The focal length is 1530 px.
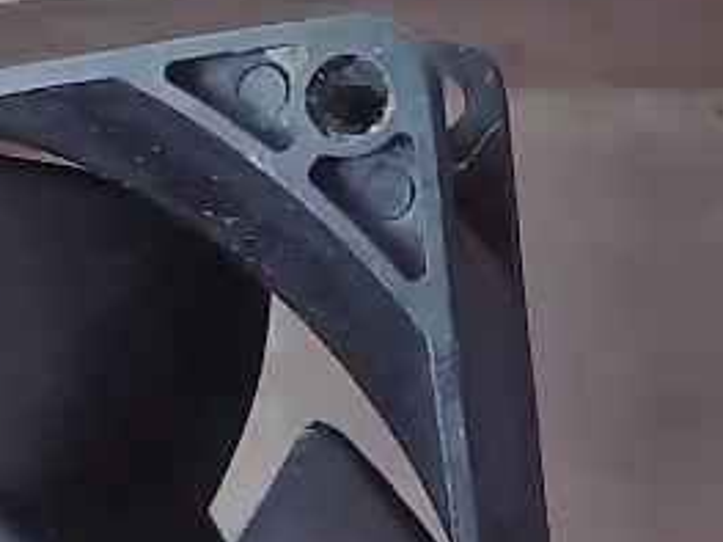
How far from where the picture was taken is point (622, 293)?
201 millimetres

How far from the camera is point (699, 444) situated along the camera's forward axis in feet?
0.654

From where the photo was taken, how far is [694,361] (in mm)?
200

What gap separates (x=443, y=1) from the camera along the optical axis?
128mm

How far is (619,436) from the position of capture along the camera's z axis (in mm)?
201

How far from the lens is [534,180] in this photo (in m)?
0.203
